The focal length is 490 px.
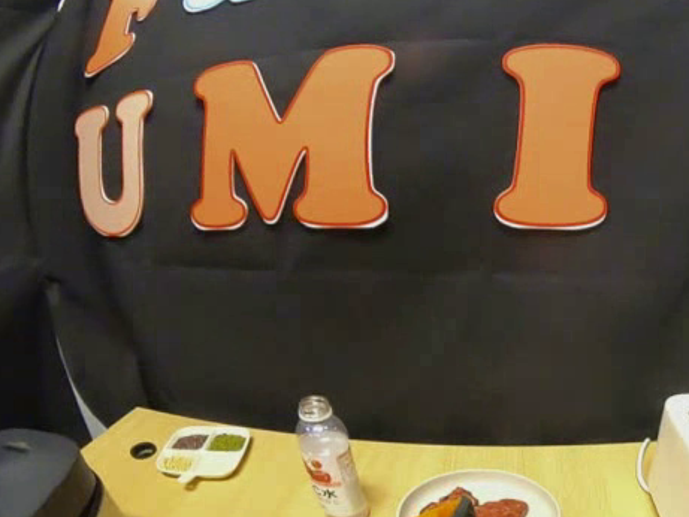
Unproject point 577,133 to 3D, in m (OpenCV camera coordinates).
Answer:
(0.309, -0.205, 0.596)

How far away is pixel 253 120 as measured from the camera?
30.23 inches

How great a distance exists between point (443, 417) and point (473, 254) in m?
0.316

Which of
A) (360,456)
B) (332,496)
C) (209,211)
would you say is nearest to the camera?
(332,496)

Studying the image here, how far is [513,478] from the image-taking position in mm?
544

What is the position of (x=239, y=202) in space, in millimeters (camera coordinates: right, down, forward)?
(-186, -104, 806)

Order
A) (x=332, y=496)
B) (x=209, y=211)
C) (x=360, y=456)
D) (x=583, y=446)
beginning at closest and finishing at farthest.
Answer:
(x=332, y=496)
(x=583, y=446)
(x=360, y=456)
(x=209, y=211)

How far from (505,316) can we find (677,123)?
0.418m

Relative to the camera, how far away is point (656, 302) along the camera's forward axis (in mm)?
592

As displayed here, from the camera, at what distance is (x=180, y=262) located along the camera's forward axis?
34.76 inches

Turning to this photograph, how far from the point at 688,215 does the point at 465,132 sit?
0.356m

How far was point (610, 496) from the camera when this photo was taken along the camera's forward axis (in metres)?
0.481

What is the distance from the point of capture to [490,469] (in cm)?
57.1

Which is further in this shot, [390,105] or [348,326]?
[348,326]

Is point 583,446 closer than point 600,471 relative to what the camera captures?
No

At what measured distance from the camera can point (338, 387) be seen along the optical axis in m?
0.815

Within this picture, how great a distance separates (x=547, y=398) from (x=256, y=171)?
0.630 meters

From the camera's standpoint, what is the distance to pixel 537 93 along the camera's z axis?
607mm

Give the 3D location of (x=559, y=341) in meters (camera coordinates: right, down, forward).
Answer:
(0.319, 0.144, 0.659)

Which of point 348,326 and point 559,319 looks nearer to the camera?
point 559,319

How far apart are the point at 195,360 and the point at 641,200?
34.26 inches

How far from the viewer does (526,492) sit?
0.516 metres

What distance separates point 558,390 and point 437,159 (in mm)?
447
